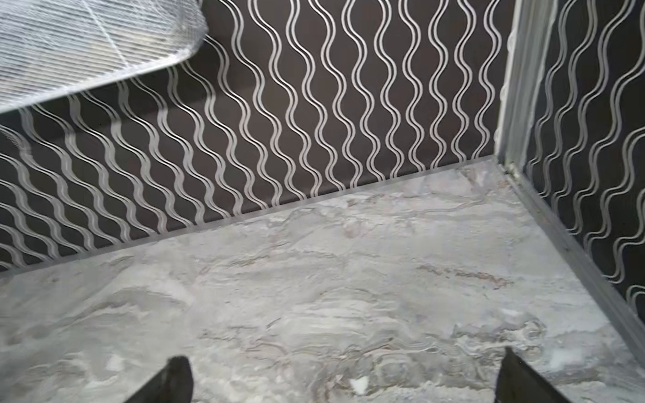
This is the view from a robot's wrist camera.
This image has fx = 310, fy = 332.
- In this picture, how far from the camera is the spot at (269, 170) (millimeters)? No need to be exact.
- 600 mm
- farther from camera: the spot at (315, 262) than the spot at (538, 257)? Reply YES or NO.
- YES
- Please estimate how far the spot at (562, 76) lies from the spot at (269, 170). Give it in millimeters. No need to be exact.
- 492 mm
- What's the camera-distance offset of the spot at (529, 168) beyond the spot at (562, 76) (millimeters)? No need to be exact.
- 141 mm
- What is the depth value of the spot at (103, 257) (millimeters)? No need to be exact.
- 651 mm
